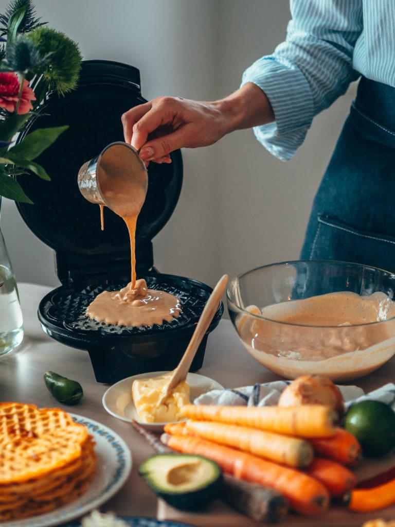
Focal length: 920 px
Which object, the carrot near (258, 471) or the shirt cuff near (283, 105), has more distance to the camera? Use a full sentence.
Of the carrot near (258, 471) and the shirt cuff near (283, 105), the camera is farther from the shirt cuff.

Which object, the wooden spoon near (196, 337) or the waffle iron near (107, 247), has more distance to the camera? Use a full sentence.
Of the wooden spoon near (196, 337) and the waffle iron near (107, 247), the camera is farther from the waffle iron.

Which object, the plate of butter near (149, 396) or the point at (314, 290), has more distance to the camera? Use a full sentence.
Of the plate of butter near (149, 396) and the point at (314, 290), the camera is farther from the point at (314, 290).

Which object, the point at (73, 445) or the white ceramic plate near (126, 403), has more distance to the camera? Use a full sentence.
Of the point at (73, 445) and the white ceramic plate near (126, 403), the camera is farther from the white ceramic plate near (126, 403).

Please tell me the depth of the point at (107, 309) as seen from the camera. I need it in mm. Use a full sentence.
Seen from the camera, the point at (107, 309) lies at a depth of 1055 mm.

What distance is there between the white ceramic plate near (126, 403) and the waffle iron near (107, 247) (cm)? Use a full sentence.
The 3D distance between the white ceramic plate near (126, 403) and the waffle iron near (107, 247) comes to 35.1 cm.

